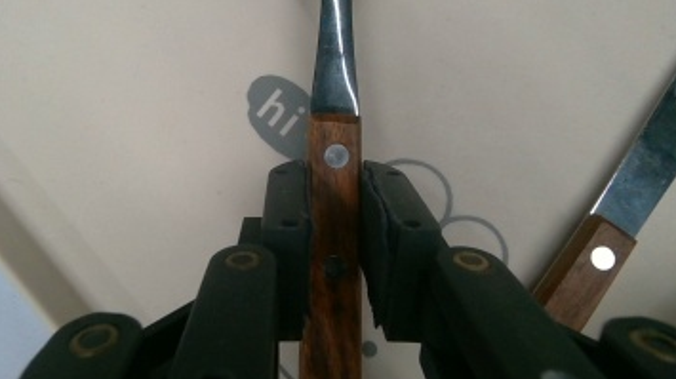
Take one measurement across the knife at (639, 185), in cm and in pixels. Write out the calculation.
Real size ≈ 1.3 cm
Opposite edges: (616, 170), (659, 198)
Size in the image = sqrt((659 - 616)^2 + (198 - 170)^2) = 51 px
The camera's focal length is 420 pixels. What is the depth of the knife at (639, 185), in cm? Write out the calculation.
Depth = focal length * real size / size in the image = 420 * 1.3 / 51 = 10.7 cm
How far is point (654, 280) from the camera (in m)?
0.112
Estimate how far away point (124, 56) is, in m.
0.125
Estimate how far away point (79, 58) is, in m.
0.126
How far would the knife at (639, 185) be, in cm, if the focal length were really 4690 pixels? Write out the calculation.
Depth = focal length * real size / size in the image = 4690 * 1.3 / 51 = 119.5 cm
